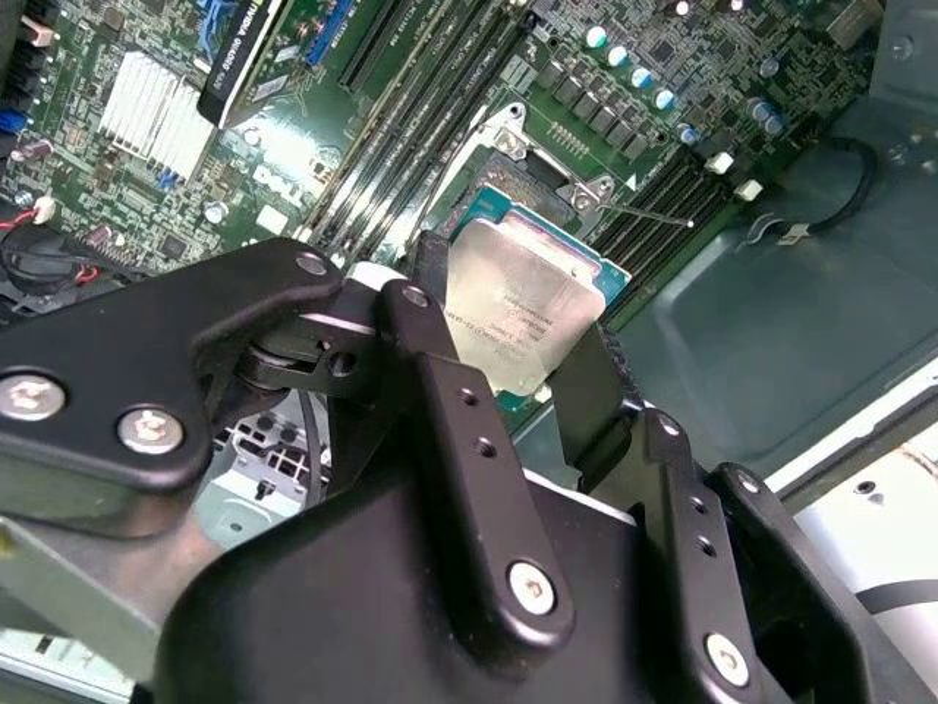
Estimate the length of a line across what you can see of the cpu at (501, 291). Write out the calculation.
True size ≈ 4.3 cm
Endpoints: (448, 257), (577, 341)
Apparent size = √((577 − 448)² + (341 − 257)²) = 154 px
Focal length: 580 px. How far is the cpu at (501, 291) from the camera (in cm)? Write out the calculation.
Distance from the camera = focal length × true size ÷ apparent size = 580 × 4.3 ÷ 154 = 16.2 cm
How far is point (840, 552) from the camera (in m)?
0.34
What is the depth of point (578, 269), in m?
0.15
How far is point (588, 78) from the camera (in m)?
0.26
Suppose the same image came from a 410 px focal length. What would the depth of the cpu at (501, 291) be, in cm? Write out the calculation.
Distance from the camera = focal length × true size ÷ apparent size = 410 × 4.3 ÷ 154 = 11.4 cm
